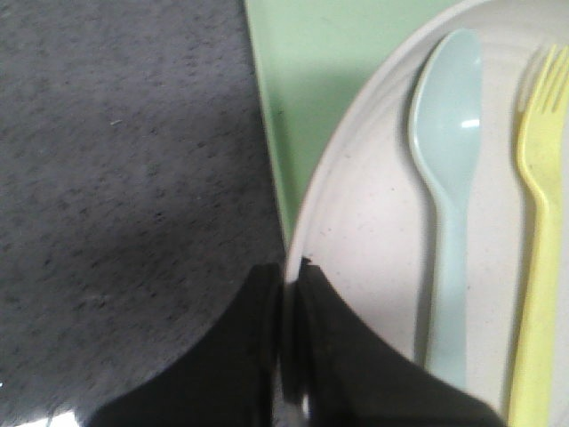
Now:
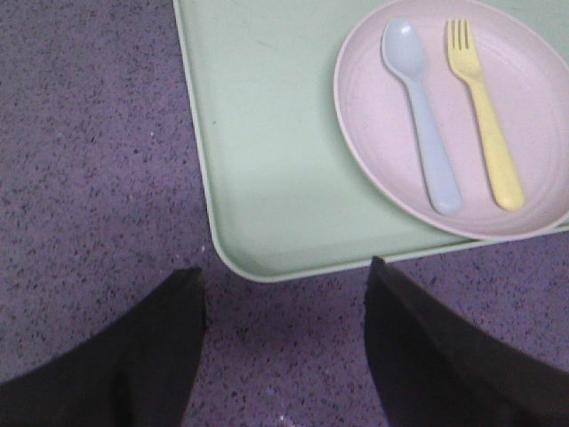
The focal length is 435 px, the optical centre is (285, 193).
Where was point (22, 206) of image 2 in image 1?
[85, 208]
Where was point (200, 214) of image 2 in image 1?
[269, 214]
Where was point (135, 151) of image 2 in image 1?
[199, 145]
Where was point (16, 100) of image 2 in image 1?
[62, 81]
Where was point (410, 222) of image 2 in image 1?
hidden
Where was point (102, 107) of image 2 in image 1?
[159, 93]
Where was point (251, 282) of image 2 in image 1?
hidden
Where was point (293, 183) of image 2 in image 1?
hidden
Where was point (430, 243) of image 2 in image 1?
hidden
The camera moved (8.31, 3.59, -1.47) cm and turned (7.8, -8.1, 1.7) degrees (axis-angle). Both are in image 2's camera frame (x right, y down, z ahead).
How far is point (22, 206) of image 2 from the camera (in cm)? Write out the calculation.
Same point in image 1: (85, 208)
Lens distortion: small
Without the rotation = (85, 208) rotated by (-7.8, 8.1, -1.7) degrees = (155, 271)
Disparity in x = 155 − 22 = 133 px
Pixels from centre = 155 − 285 = -130 px
Depth = (focal length × move right − pixels from centre × move ahead) ÷ disparity = (435 × 8.31 − (-130) × (-1.47)) ÷ 133 = (3614.85 − 191.1) ÷ 133 = 3423.75 ÷ 133 = 25.7 cm
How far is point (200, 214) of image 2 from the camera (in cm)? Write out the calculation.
Same point in image 1: (269, 214)
Lens distortion: small
Without the rotation = (269, 214) rotated by (-7.8, 8.1, -1.7) degrees = (333, 274)
Disparity in x = 333 − 200 = 133 px
Pixels from centre = 333 − 285 = 48 px
Depth = (focal length × move right − pixels from centre × move ahead) ÷ disparity = (435 × 8.31 − 48 × (-1.47)) ÷ 133 = (3614.85 − (-70.56)) ÷ 133 = 3685.41 ÷ 133 = 27.7 cm
